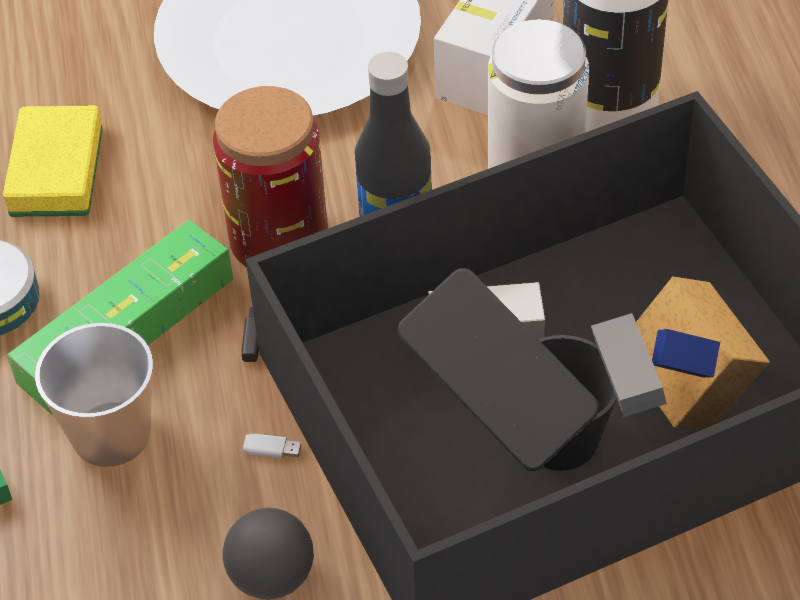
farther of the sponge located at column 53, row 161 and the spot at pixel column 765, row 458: sponge located at column 53, row 161
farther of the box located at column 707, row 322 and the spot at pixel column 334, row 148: spot at pixel column 334, row 148
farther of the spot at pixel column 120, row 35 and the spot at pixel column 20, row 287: spot at pixel column 120, row 35
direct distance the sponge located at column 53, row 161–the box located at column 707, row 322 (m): 0.59
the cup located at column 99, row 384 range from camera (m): 1.50
